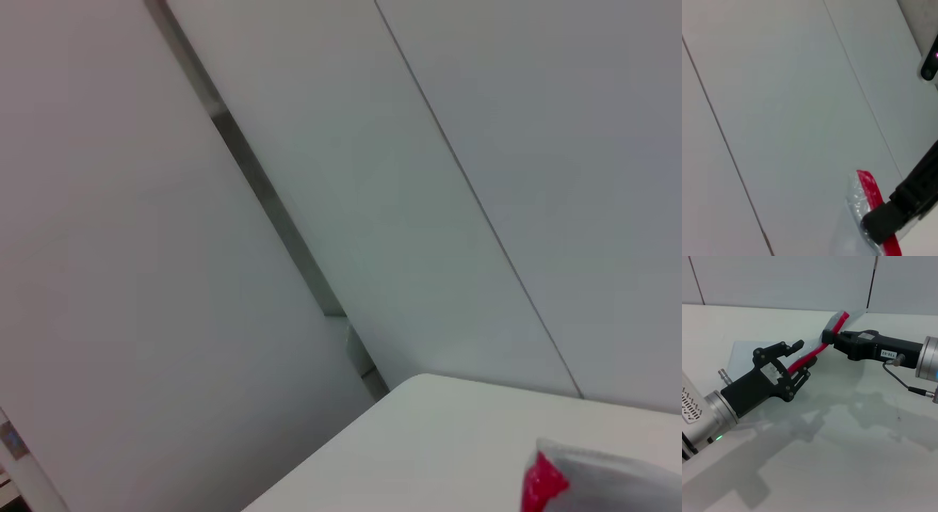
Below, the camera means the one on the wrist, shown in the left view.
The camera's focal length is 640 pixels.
Prompt: Between the point at [195, 74] and the point at [310, 259], what's the distance, in cm?
Response: 29.2 cm.

Prompt: Is it the case that the point at [310, 259] is closer to the camera than the point at [464, 104]?
Response: No.

Prompt: Checking: how far is the point at [98, 408] from my camera right now, in cm?
Response: 77.2 cm.

Prompt: Which lies at the greater depth: the point at [470, 140] or the point at [165, 264]?
Response: The point at [165, 264].

